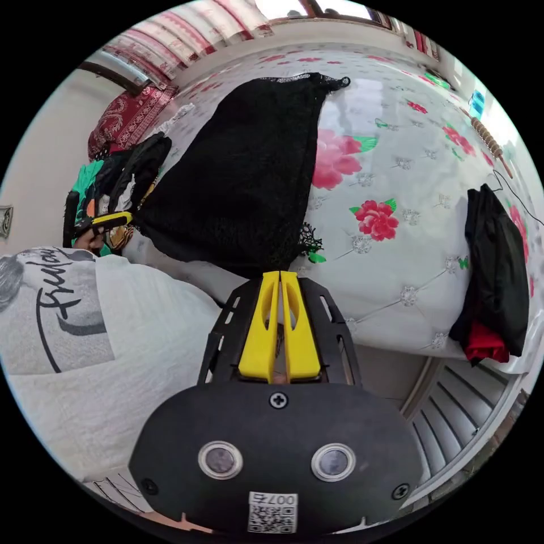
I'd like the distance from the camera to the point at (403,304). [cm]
22.9
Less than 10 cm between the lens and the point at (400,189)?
No
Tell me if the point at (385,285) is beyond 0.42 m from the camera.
No
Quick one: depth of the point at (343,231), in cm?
28.1
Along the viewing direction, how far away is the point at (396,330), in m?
0.234
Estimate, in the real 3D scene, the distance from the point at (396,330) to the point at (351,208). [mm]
250
